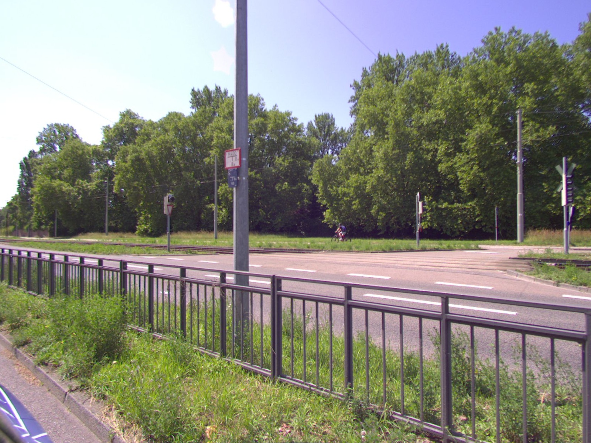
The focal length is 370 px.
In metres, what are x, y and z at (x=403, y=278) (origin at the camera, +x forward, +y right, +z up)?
(11.08, 3.28, -1.67)

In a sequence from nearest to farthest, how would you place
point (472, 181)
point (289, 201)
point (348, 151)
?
point (472, 181), point (348, 151), point (289, 201)

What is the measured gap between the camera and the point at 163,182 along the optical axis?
200 ft

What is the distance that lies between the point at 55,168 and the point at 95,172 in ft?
27.9

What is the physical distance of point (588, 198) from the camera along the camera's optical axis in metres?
30.2

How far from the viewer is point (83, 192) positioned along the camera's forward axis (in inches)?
2844

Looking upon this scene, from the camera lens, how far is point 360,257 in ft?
60.7

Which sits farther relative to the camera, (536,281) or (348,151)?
(348,151)

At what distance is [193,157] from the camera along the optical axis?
63.3 meters

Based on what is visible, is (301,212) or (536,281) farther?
(301,212)

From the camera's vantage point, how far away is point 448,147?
128 ft

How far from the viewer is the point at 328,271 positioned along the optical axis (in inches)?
525

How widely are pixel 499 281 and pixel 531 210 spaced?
95.9 ft

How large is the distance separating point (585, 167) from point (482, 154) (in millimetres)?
9404

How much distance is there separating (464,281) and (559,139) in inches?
1560

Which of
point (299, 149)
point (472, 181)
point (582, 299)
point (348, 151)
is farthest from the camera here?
point (299, 149)

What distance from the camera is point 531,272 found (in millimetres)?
10860

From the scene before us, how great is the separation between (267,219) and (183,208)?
1310 centimetres

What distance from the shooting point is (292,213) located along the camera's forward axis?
2645 inches

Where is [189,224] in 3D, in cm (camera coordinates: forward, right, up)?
(6946, -1985, -49)

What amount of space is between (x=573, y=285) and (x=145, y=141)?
66600mm

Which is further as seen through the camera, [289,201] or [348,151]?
[289,201]

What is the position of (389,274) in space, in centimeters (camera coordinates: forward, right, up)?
(1184, 304, -167)
